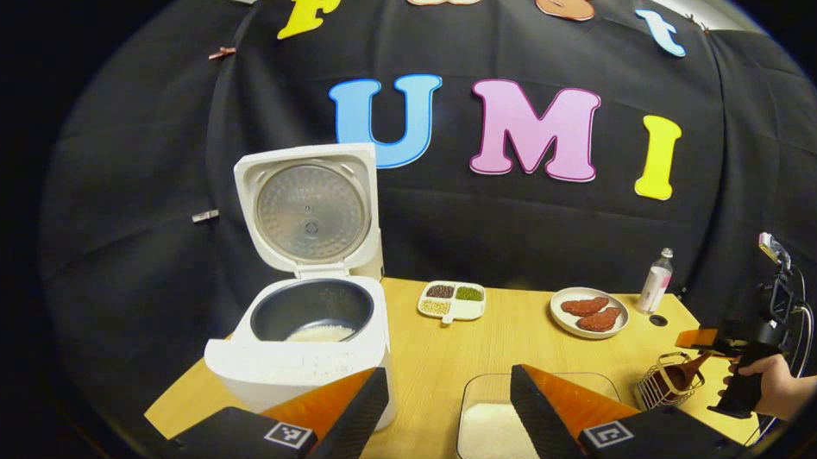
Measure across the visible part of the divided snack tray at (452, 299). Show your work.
Actual span ≈ 15.9 cm
Edges: (419, 300), (485, 305)
Span in the image = √((485 - 419)² + (305 - 300)²) = 66 px
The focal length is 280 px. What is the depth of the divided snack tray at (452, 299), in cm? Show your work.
Distance = focal length · actual span / span in the image = 280 · 15.9 / 66 = 67.5 cm
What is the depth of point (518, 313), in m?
0.61
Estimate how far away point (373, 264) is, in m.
0.72
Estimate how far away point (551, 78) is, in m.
0.55
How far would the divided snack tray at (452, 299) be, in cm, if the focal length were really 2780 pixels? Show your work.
Distance = focal length · actual span / span in the image = 2780 · 15.9 / 66 = 669.7 cm
